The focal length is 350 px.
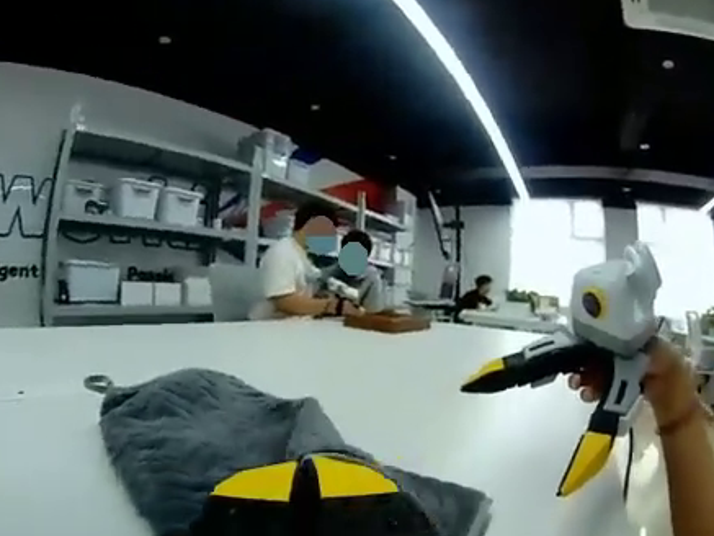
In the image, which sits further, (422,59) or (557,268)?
(557,268)

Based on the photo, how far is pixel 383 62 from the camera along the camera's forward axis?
2.60 m

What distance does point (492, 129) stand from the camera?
3221 mm

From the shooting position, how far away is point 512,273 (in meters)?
5.76

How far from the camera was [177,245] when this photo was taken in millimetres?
2702

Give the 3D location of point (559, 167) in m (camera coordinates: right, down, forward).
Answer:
(3.216, -1.624, 4.600)

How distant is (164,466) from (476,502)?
22.4 cm

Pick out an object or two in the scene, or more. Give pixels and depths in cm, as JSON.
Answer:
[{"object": "grey towel", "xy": [198, 427], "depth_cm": 24.7}]

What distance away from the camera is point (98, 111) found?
2025 millimetres

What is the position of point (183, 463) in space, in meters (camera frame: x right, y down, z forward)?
(-0.116, 0.134, 0.189)

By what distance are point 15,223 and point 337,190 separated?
3.90 m

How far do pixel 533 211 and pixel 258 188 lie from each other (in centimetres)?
500.9

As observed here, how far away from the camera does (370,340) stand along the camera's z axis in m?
1.04

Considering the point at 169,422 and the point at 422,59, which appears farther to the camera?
the point at 422,59

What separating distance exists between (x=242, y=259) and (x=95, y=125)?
6.255 feet

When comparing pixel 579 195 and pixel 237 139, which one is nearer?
pixel 237 139

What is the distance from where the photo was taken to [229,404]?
0.32 m

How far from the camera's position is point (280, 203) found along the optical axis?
3.62 meters
